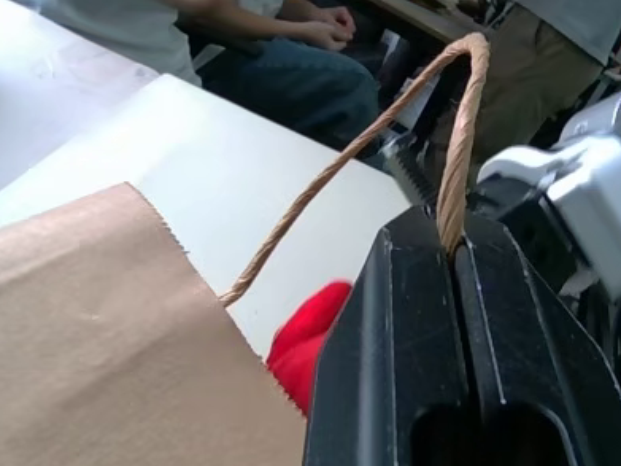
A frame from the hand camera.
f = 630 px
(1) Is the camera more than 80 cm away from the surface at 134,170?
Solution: nope
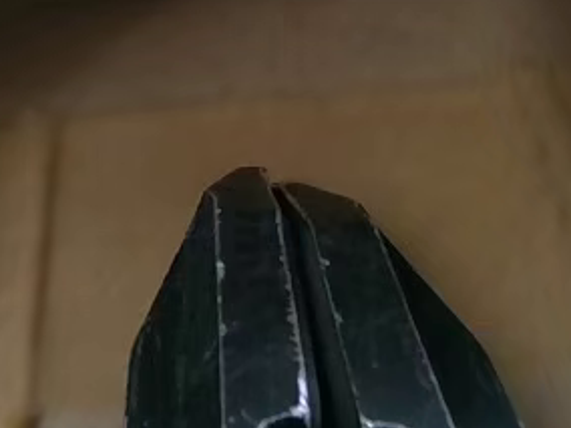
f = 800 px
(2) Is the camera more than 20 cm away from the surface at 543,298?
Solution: nope
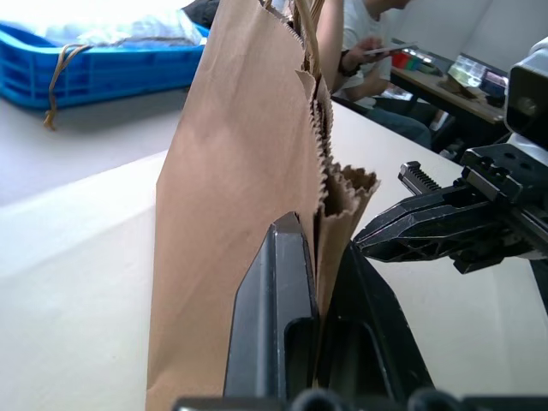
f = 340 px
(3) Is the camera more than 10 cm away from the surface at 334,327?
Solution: nope
